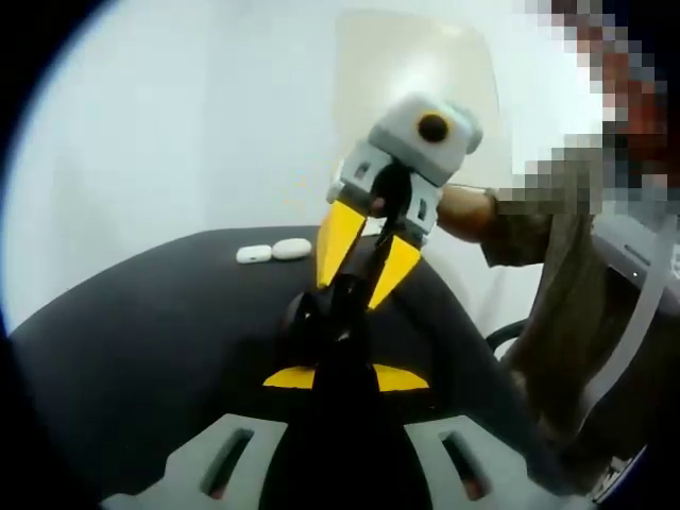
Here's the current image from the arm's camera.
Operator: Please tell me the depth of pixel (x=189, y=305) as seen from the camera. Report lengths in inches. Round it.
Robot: 7
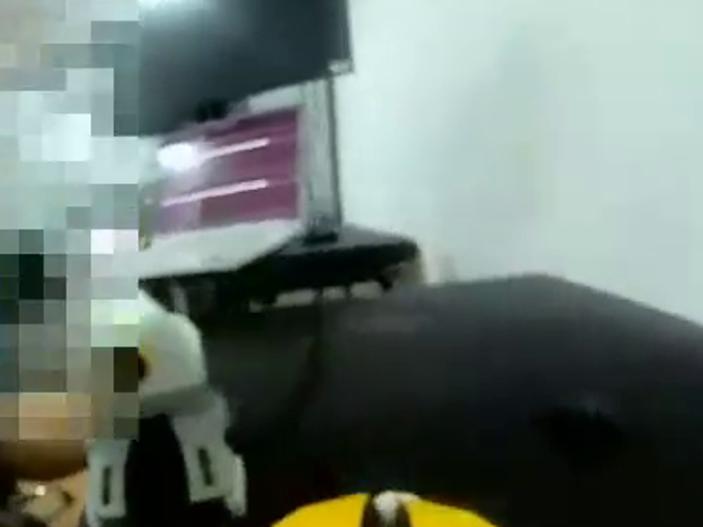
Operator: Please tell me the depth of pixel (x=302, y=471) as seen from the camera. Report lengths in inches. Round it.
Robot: 9
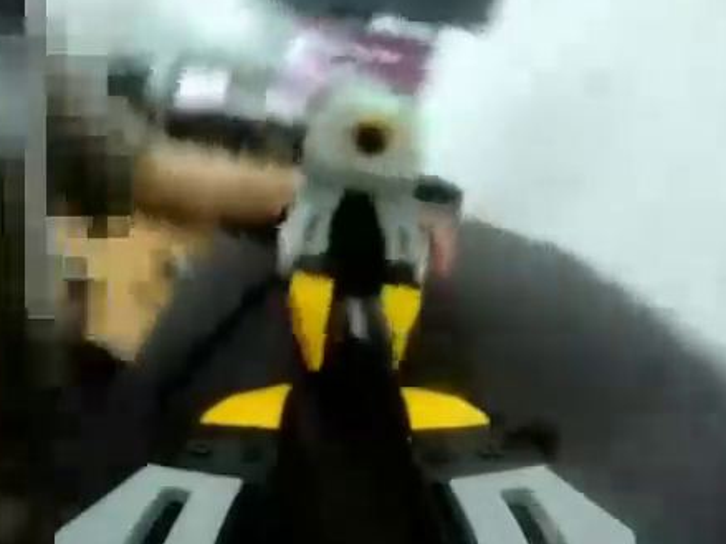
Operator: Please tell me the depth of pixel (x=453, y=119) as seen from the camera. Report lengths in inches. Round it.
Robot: 62
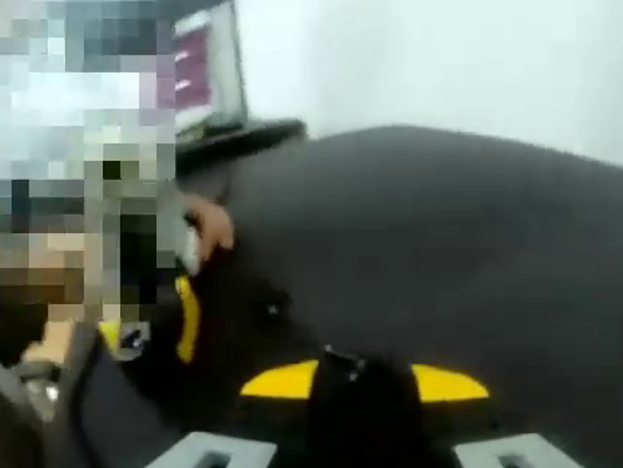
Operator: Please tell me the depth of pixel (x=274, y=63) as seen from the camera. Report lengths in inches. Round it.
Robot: 57
